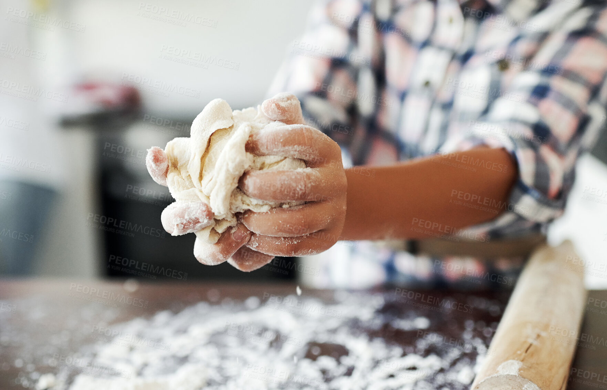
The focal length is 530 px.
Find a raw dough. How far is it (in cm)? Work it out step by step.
Position in the image: (221, 164)
Edge pixels: (205, 239), (236, 109)
Apparent size = sqrt((236 - 205)**2 + (239 - 109)**2) = 134 px
True size ~ 8.5 cm
Depth = focal length * true size / apparent size = 530 * 8.5 / 134 = 33.6 cm
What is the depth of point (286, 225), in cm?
32.3
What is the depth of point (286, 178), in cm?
31.4
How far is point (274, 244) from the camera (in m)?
0.338
